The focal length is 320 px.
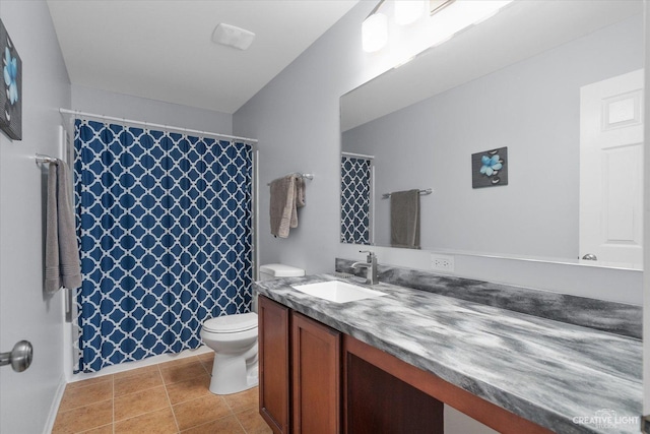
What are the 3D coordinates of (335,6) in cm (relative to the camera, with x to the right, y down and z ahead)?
(6, -127, 194)

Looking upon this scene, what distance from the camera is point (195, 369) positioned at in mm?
2592

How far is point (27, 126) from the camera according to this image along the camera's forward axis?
146 cm

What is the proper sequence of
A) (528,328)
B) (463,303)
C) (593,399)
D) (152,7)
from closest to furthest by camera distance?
(593,399), (528,328), (463,303), (152,7)

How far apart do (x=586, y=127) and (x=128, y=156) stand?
2.88 m

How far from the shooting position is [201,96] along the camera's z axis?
328 centimetres

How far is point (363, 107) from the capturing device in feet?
6.09

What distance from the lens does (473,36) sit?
1306mm

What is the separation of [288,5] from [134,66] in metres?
1.54

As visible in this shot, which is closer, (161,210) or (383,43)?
(383,43)

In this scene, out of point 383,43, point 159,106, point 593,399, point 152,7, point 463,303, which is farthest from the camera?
point 159,106

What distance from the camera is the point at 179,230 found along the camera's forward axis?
2.80 m

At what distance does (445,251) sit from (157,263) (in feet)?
7.67

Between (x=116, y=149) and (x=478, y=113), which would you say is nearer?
(x=478, y=113)

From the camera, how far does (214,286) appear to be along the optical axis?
116 inches

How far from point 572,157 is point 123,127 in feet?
9.51

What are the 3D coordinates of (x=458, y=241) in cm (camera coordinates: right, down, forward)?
(58, 11, 138)

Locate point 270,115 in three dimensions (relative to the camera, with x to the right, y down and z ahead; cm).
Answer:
(-50, -93, 294)

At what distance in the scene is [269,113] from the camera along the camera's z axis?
2.96m

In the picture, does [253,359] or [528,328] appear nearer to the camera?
[528,328]

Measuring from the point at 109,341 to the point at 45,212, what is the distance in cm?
124

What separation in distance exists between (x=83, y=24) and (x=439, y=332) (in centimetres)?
275

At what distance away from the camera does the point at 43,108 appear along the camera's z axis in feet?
5.86
